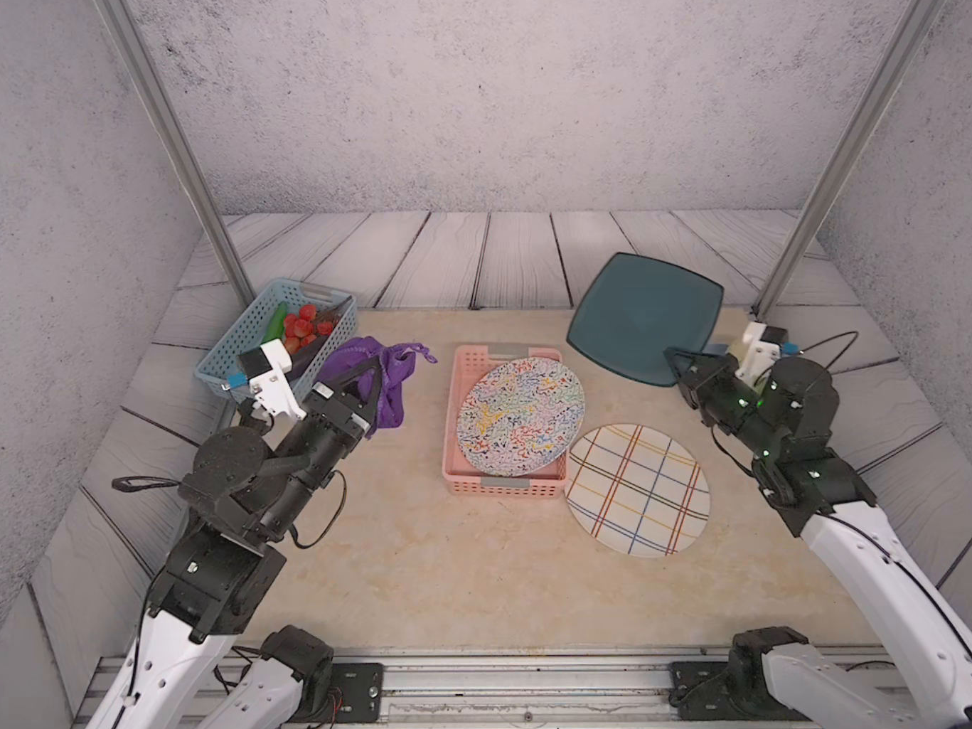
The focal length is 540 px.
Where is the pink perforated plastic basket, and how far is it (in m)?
(462, 472), 0.969 m
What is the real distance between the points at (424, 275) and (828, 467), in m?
0.862
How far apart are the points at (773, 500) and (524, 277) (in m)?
0.749
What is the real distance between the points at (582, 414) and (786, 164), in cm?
61.1
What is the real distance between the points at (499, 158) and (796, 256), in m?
0.662
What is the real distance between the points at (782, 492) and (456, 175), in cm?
76.4
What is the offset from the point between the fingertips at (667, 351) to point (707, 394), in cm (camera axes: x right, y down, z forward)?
1.9, 5.2, -8.8
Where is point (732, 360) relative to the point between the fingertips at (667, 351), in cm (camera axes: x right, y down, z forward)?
4.2, 1.1, -10.4
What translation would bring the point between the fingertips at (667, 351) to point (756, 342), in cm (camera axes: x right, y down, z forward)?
9.0, -1.2, -6.8
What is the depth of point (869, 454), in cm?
94.3
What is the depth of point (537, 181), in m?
1.033
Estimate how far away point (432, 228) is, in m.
1.118
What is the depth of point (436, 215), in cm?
109.0
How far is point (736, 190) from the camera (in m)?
1.044
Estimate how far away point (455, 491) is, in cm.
92.9
